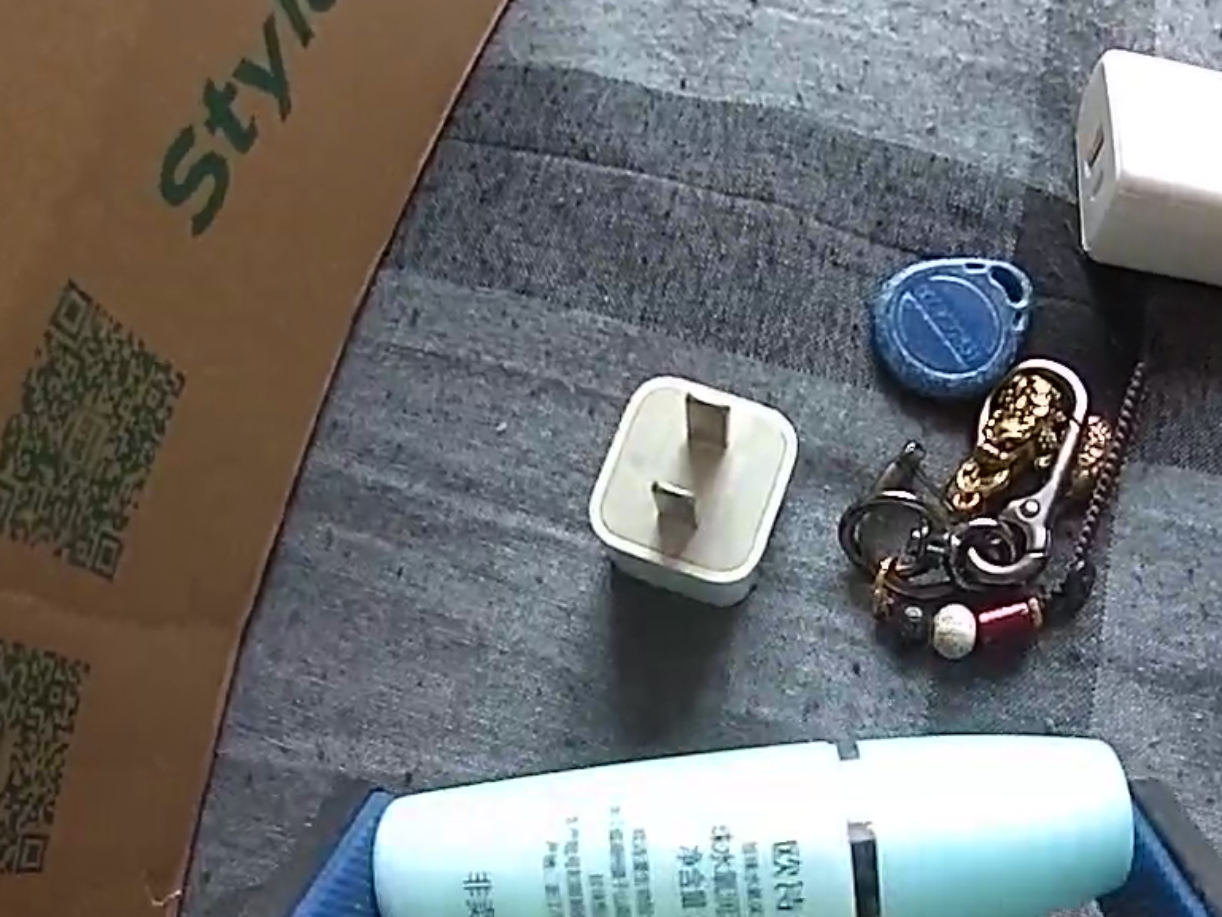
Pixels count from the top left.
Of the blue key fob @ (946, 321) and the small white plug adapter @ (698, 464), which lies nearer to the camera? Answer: The small white plug adapter is nearer.
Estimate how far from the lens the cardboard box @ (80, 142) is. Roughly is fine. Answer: I'd say 9 centimeters.
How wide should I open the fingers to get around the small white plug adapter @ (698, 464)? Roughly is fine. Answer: Best guess: 3 centimeters.
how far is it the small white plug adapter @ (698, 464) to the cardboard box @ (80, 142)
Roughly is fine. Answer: Estimated: 10 centimeters.
